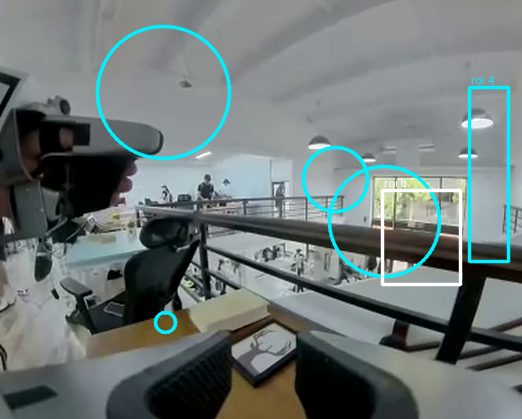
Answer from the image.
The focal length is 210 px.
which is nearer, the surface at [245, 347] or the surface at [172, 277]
the surface at [245, 347]

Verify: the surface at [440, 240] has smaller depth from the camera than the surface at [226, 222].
yes

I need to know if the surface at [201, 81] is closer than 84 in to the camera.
no

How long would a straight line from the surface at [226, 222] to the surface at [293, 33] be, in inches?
132.2 in

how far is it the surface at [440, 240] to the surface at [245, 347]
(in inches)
21.3 in

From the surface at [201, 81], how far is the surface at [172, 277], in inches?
172.6 in

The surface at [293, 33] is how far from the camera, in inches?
108.4 in

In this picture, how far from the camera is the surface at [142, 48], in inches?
103.6 in

